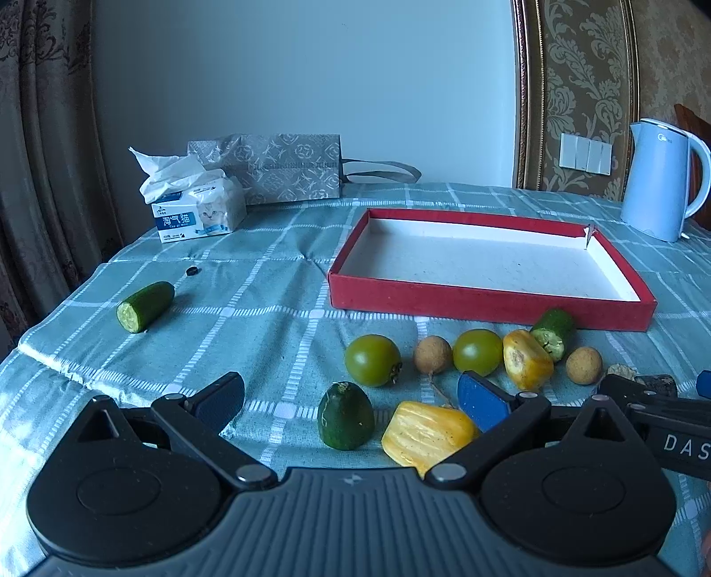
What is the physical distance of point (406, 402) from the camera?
17.2 centimetres

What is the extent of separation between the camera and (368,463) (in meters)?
0.165

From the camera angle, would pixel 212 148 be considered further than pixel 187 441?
Yes

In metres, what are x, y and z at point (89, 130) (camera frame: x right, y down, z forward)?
(-0.847, -0.537, 0.721)

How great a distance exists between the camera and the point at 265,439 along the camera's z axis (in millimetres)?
180

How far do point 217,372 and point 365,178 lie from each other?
1.852 feet

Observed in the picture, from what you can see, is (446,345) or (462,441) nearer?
(462,441)

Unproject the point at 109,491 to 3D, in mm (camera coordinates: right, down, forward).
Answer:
(-47, 38, 43)

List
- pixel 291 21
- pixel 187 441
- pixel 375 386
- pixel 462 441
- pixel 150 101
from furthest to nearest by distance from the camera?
1. pixel 150 101
2. pixel 291 21
3. pixel 375 386
4. pixel 462 441
5. pixel 187 441

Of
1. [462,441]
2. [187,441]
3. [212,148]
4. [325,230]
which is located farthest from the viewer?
[212,148]

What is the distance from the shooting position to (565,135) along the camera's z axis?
24.77 inches

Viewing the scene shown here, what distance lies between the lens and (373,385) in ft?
0.672

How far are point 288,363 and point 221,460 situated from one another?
0.577ft

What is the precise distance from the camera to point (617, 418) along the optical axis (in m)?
0.067

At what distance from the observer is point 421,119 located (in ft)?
2.392

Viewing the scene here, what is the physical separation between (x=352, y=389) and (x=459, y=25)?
0.868 metres

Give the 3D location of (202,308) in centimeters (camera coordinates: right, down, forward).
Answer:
(-14.7, 1.2, 30.6)

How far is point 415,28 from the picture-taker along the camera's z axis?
60.4cm

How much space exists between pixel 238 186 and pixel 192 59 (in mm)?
577

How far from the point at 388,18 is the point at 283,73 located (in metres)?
0.303

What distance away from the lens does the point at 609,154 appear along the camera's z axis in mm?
625

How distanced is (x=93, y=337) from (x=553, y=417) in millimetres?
376

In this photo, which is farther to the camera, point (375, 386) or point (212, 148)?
point (212, 148)
